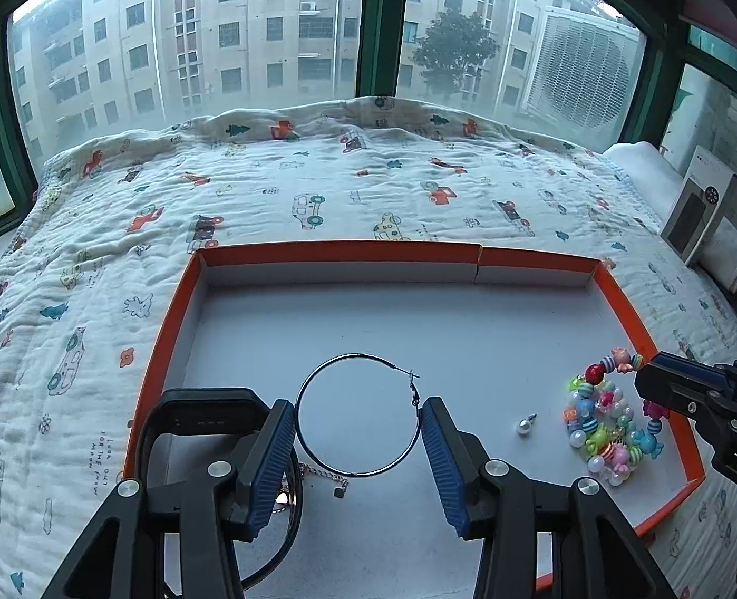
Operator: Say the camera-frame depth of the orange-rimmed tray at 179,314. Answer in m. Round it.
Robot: Close to 0.16 m.
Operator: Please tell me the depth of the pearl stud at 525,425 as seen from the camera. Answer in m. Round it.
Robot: I'd say 0.15 m.
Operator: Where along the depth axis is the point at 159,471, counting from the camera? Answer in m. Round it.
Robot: 0.11 m from the camera.
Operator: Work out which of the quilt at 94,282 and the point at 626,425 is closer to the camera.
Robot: the point at 626,425
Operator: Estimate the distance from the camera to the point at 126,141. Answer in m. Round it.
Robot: Around 0.31 m.
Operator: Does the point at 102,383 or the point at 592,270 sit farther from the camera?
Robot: I think the point at 592,270.
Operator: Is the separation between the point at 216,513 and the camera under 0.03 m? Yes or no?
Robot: No.
